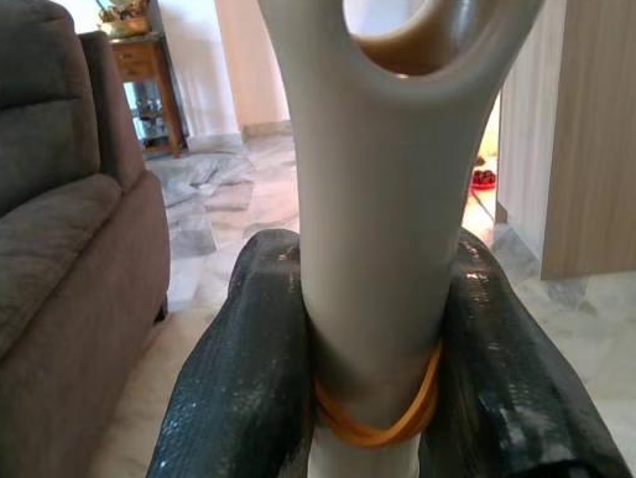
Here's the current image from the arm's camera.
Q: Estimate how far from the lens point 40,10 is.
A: 105.3 centimeters
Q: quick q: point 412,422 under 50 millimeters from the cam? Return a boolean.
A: False
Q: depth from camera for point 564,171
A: 132.5 centimeters
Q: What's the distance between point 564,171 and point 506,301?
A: 141.7 centimeters
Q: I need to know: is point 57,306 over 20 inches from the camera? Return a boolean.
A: True
